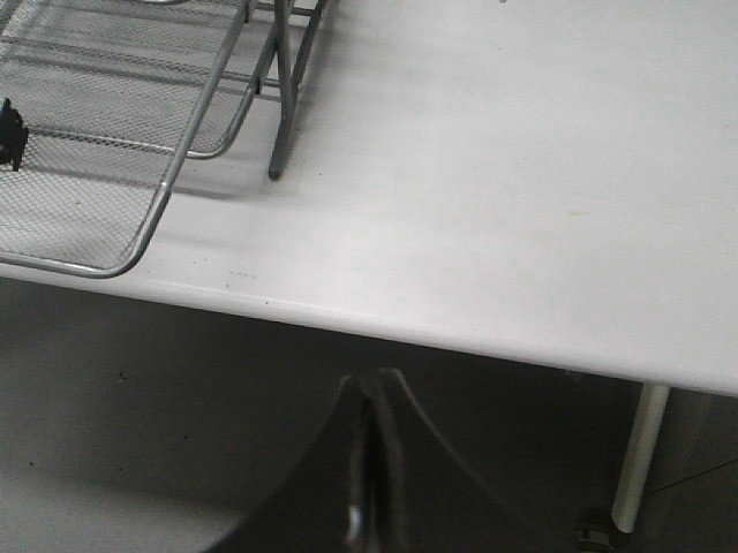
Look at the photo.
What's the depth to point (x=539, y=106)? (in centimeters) 51.2cm
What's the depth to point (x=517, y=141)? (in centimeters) 49.0cm
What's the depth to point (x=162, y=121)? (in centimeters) 47.9cm
